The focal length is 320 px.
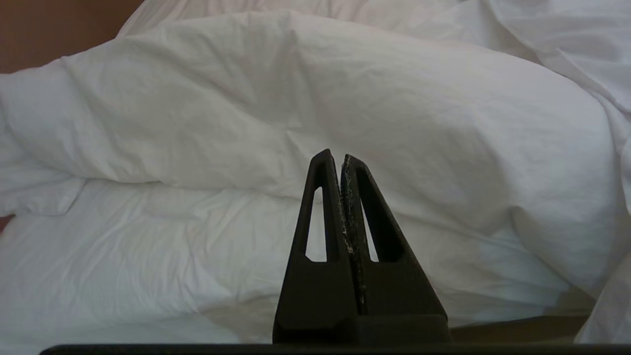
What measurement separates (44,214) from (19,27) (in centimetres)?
161.8

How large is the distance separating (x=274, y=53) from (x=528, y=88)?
0.33 metres

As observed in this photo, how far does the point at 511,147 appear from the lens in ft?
1.02

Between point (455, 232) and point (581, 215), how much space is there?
14.2cm

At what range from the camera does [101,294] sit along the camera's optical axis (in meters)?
0.59

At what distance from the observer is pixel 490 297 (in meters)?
0.45

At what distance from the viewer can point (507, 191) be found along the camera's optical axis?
31.5 centimetres

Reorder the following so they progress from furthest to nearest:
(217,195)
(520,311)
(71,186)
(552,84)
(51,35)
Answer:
(51,35) > (71,186) > (217,195) > (520,311) > (552,84)

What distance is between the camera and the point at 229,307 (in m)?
0.53

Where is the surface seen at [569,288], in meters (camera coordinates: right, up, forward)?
(0.342, -0.148, 0.426)

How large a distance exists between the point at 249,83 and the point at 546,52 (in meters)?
0.42

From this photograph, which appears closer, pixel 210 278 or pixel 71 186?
pixel 210 278

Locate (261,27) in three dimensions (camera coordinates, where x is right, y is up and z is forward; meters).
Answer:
(-0.082, 0.226, 0.475)

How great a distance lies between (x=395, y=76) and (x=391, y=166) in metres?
0.11

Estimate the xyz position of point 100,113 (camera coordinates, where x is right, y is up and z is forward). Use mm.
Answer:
(-481, 146, 706)

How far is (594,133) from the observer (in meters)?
0.29

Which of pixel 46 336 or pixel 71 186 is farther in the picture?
pixel 71 186

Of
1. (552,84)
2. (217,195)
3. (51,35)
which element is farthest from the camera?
(51,35)

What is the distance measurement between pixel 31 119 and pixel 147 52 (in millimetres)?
354

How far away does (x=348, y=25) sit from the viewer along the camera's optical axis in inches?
16.22

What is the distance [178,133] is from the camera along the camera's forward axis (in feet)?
2.04

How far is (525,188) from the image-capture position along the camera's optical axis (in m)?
0.30

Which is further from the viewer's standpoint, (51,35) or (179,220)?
(51,35)
